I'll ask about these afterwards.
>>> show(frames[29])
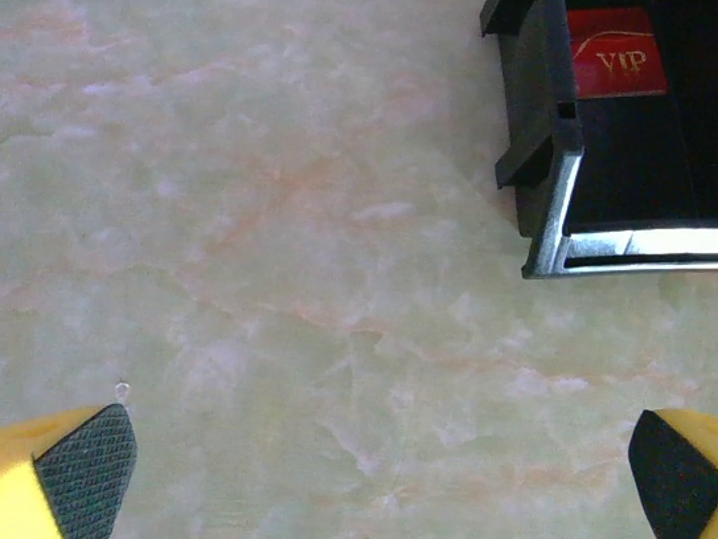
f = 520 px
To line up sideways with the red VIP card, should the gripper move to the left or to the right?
Right.
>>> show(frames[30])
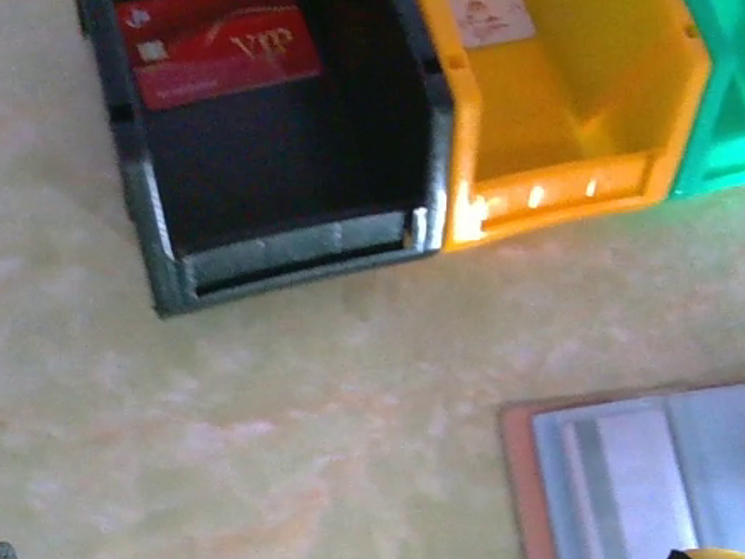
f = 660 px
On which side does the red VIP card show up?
Left.
